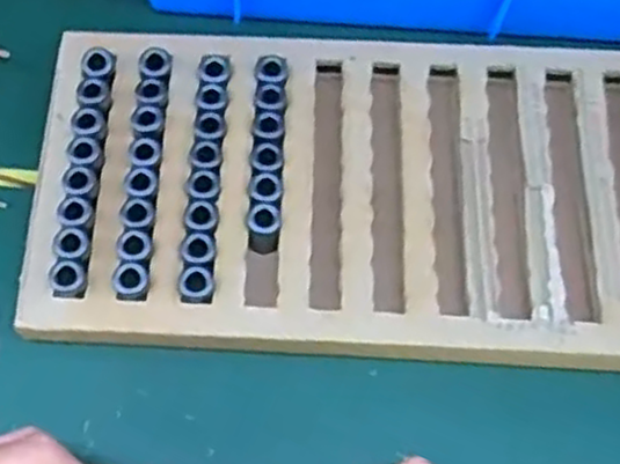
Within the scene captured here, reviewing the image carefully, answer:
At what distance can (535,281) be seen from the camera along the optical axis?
17.18 inches

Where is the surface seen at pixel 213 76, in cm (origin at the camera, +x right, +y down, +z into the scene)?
(-5.1, -8.3, 46.3)

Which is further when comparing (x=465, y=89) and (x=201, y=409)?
(x=465, y=89)

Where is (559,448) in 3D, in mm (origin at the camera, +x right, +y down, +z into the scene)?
(120, 104, 431)

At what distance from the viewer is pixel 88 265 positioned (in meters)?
0.425

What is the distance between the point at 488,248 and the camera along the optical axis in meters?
0.442

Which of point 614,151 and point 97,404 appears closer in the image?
point 97,404

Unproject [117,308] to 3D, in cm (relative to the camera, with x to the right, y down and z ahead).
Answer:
(-9.3, 3.7, 41.9)

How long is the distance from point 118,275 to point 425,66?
20.1cm

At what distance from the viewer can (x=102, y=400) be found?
0.418 metres

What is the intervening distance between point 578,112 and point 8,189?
1.005 ft

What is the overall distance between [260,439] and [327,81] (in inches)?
7.64

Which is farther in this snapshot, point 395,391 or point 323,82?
point 323,82

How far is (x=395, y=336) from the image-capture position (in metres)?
0.420

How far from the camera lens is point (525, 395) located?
16.99 inches

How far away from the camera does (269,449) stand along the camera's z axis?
0.423m

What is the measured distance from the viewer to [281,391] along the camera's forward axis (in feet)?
1.401

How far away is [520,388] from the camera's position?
1.415ft

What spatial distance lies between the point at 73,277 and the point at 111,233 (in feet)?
0.108

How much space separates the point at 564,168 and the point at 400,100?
0.303ft

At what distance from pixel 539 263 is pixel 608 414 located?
0.079 metres
